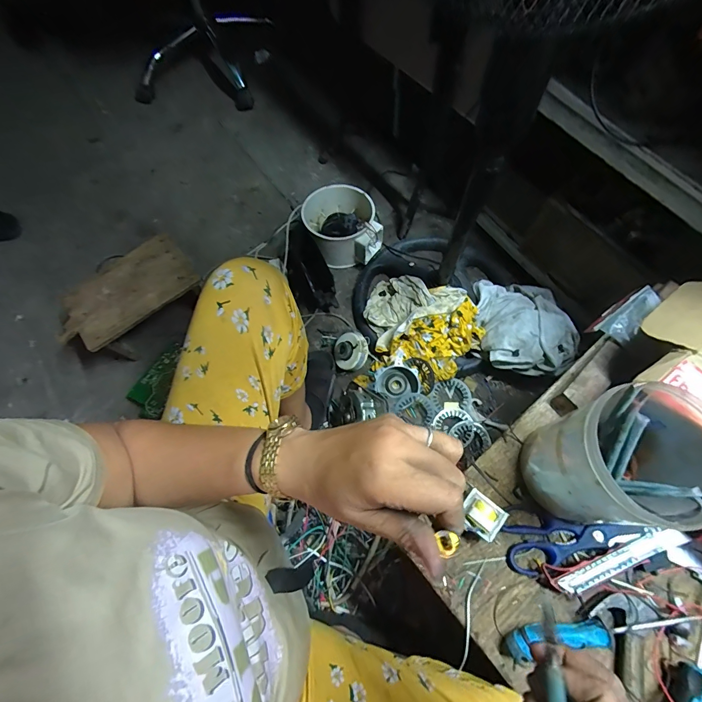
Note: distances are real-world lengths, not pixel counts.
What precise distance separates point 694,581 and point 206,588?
22.53 inches

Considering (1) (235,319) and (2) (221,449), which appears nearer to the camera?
(2) (221,449)

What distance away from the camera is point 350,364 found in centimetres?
86.4

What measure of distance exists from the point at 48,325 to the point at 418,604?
1112 mm

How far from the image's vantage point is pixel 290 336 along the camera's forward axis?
1.688 ft

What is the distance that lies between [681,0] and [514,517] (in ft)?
2.526

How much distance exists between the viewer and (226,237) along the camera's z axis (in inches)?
43.56

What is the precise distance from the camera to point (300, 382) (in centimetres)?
62.5

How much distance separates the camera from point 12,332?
96.5 cm

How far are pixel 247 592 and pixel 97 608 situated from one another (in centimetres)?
16.6

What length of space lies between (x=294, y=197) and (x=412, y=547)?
3.766ft

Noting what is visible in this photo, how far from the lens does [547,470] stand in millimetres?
445

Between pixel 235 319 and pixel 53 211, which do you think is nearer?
pixel 235 319

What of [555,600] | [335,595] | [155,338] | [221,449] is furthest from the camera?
[155,338]

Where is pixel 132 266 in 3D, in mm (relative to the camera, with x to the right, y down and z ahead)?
(-519, -201, 860)

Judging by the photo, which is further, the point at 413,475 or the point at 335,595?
the point at 335,595

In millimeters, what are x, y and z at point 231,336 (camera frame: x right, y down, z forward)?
(-150, -18, 454)

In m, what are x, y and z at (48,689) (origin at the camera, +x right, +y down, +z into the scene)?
(-0.133, 0.149, 0.160)

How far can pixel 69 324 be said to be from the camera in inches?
31.27

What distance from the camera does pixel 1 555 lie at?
0.575 feet

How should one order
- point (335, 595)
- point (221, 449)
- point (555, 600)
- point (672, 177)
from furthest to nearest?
point (335, 595), point (672, 177), point (555, 600), point (221, 449)

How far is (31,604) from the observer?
0.173 metres

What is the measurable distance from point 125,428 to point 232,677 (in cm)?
22.7
